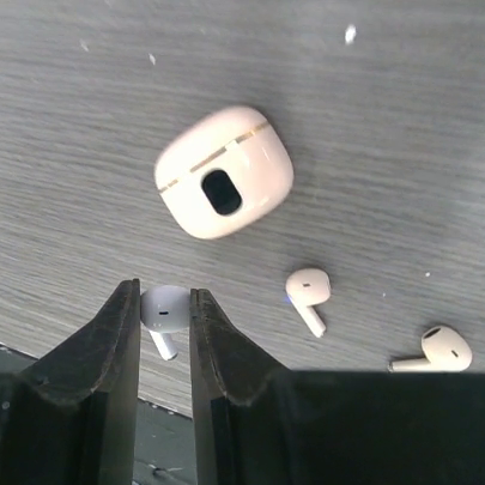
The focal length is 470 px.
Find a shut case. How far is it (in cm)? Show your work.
Location: (223, 173)
Endpoints: (169, 207), (278, 138)
Size in the image = sqrt((278 - 169)^2 + (207 - 138)^2) = 129 px
Physical size: about 5.1 cm
Distance = focal length * physical size / size in the image = 470 * 5.1 / 129 = 18.6 cm
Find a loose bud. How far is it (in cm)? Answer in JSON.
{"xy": [309, 289], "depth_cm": 18.9}
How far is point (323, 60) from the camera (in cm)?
17.6
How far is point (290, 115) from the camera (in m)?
0.186
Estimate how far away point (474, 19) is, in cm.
15.6
